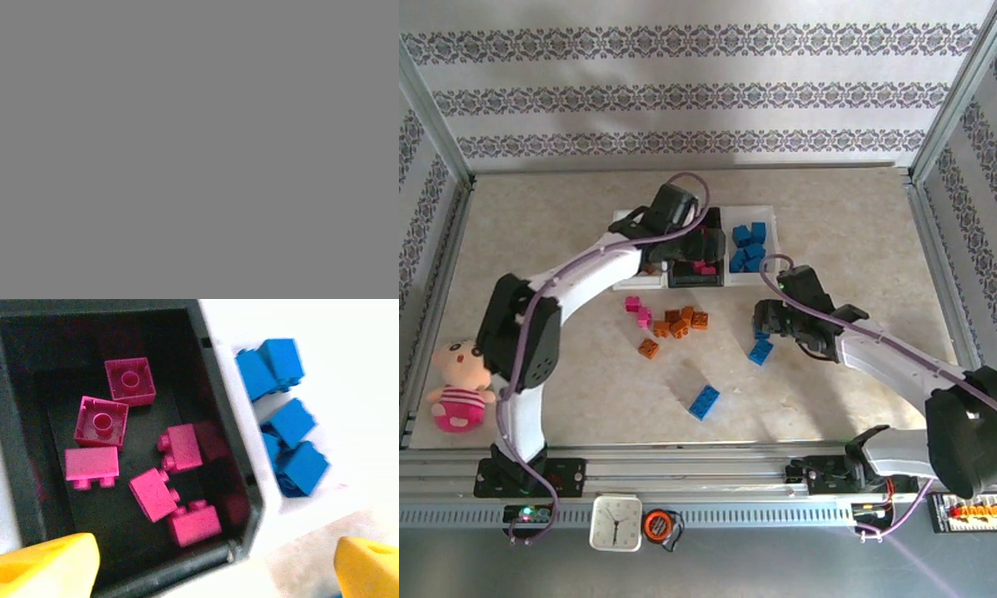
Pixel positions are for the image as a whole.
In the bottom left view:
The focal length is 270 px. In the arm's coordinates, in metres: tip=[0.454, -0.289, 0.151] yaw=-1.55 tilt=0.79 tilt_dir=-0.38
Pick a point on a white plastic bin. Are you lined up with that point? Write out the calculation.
White plastic bin: pixel (225, 375)
Where the gripper would land if lowered straight down: (156, 535)
Offset right in the picture ≈ 0.023 m
Offset up in the picture ≈ 0.098 m
Picture right, in the arm's axes = (cos(yaw), sin(yaw)) = (cos(-1.55), sin(-1.55)) = (0.021, -1.000)
Picture up, in the arm's axes = (-sin(yaw), cos(yaw)) = (1.000, 0.021)
Move = offset right × picture right + offset up × picture up = 0.023 × (0.021, -1.000) + 0.098 × (1.000, 0.021) = (0.098, -0.021) m
Goal = tip + move = (0.454, -0.289) + (0.098, -0.021) = (0.552, -0.310) m
Distance to move = √(0.098² + (-0.021)²) = 0.100 m
Lined up (within 0.02 m)? 0.100 ≥ 0.02, so no
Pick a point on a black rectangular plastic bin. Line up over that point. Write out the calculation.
Black rectangular plastic bin: pixel (17, 457)
Where the gripper would land if lowered straight down: (156, 535)
Offset right in the picture ≈ -0.078 m
Offset up in the picture ≈ 0.038 m
Picture right, in the arm's axes = (cos(yaw), sin(yaw)) = (cos(-1.55), sin(-1.55)) = (0.021, -1.000)
Picture up, in the arm's axes = (-sin(yaw), cos(yaw)) = (1.000, 0.021)
Move = offset right × picture right + offset up × picture up = -0.078 × (0.021, -1.000) + 0.038 × (1.000, 0.021) = (0.036, 0.079) m
Goal = tip + move = (0.454, -0.289) + (0.036, 0.079) = (0.490, -0.210) m
Distance to move = √(0.036² + 0.079²) = 0.087 m
Already lined up (within 0.02 m)? 0.087 ≥ 0.02, so no
